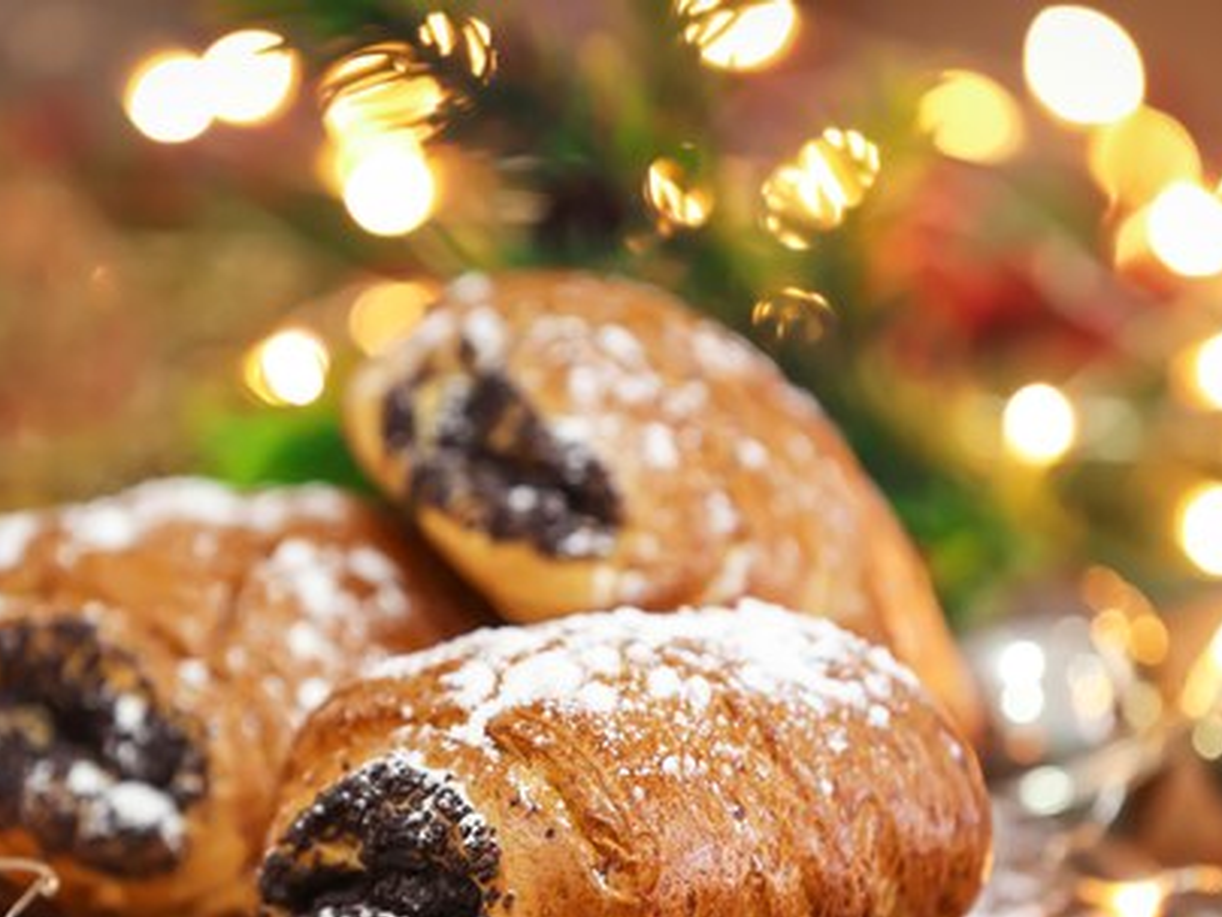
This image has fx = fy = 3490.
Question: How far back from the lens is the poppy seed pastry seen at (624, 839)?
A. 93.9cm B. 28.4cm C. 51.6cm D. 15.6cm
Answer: C.

